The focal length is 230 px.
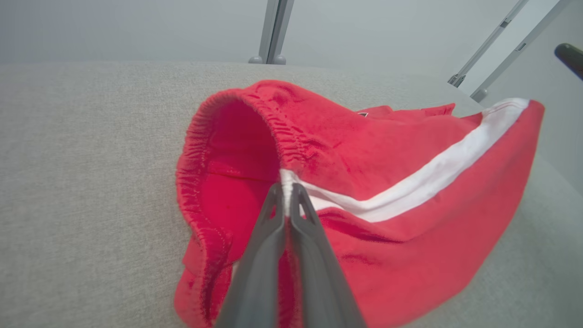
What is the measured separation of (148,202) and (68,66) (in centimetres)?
19.7

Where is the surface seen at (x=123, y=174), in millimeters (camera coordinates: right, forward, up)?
(-118, 156, -7)

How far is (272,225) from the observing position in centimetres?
8.1

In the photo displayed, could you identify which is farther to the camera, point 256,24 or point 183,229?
point 256,24

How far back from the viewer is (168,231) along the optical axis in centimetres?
14.0

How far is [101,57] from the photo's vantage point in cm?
45.9

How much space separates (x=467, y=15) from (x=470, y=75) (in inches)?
13.13

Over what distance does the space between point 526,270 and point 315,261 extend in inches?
11.71

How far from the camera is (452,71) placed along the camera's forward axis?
3.441ft

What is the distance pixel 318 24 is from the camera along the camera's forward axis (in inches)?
24.96

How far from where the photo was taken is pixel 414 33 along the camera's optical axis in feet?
2.61

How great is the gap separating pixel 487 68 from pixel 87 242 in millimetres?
1392

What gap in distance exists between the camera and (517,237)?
245 millimetres

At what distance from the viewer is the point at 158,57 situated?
0.51 m

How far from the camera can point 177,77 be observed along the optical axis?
9.99 inches

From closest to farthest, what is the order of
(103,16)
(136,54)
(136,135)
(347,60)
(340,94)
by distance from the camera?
(136,135), (340,94), (103,16), (136,54), (347,60)

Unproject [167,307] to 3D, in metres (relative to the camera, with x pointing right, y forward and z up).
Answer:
(-0.067, 0.116, -0.077)

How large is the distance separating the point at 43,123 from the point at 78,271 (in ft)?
0.42

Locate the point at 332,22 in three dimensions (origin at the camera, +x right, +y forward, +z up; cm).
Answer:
(11.8, 64.6, 40.1)

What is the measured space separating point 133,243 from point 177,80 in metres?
0.19

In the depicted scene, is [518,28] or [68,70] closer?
[68,70]

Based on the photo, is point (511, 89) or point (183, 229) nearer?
point (183, 229)

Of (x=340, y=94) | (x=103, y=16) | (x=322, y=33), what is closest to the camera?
(x=340, y=94)
